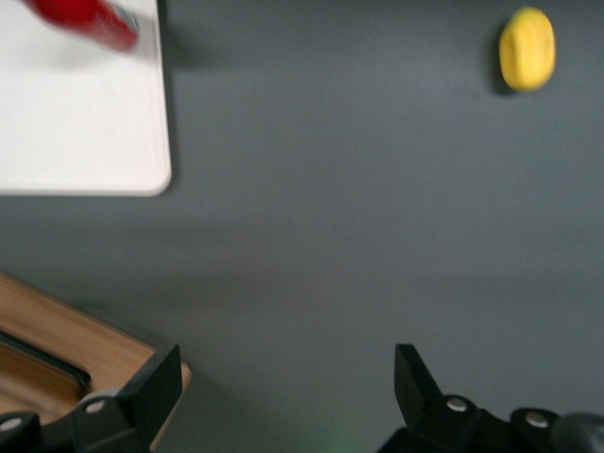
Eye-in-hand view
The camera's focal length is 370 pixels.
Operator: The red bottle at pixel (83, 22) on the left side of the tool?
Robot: yes
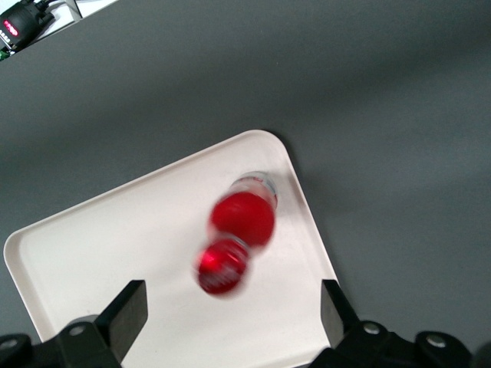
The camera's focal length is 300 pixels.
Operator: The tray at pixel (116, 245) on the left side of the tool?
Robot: yes
